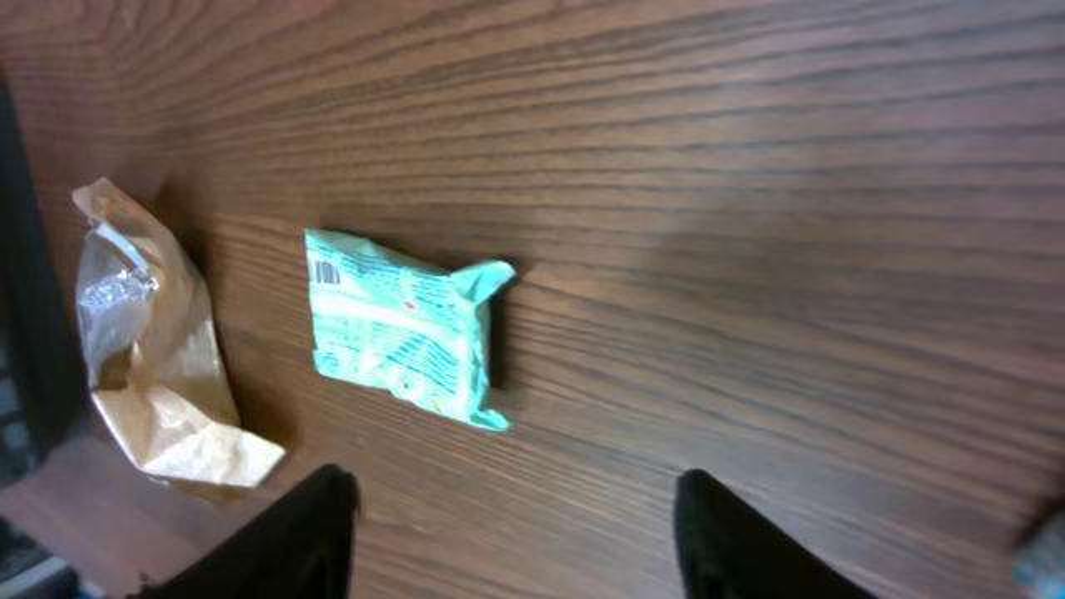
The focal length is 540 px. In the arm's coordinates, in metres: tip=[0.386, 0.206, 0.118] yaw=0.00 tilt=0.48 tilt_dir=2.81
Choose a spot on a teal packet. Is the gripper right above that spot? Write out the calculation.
Teal packet: at (396, 308)
Where the gripper would land: (677, 310)
Gap right in the image ≈ -0.113 m
Gap up in the image ≈ -0.009 m
Image right, in the arm's axes = (cos(yaw), sin(yaw)) = (cos(0.00), sin(0.00)) = (1.000, 0.000)
Image up, in the arm's axes = (-sin(yaw), cos(yaw)) = (0.000, 1.000)
Move = gap right · image right + gap up · image up = -0.113 · (1.000, 0.000) + (-0.009) · (0.000, 1.000) = (-0.113, -0.009) m
New position = tip + move = (0.386, 0.206) + (-0.113, -0.009) = (0.273, 0.197) m
Distance to move = √((-0.113)² + (-0.009)²) = 0.113 m
Lined up (within 0.02 m)? 0.113 ≥ 0.02, so no
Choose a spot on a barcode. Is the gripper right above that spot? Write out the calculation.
Barcode: at (323, 272)
Where the gripper would land: (677, 310)
Gap right in the image ≈ -0.158 m
Gap up in the image ≈ 0.001 m
Image right, in the arm's axes = (cos(yaw), sin(yaw)) = (cos(0.00), sin(0.00)) = (1.000, 0.000)
Image up, in the arm's axes = (-sin(yaw), cos(yaw)) = (0.000, 1.000)
Move = gap right · image right + gap up · image up = -0.158 · (1.000, 0.000) + 0.001 · (0.000, 1.000) = (-0.158, 0.001) m
New position = tip + move = (0.386, 0.206) + (-0.158, 0.001) = (0.228, 0.207) m
Distance to move = √((-0.158)² + 0.001²) = 0.158 m
Lined up (within 0.02 m)? 0.158 ≥ 0.02, so no
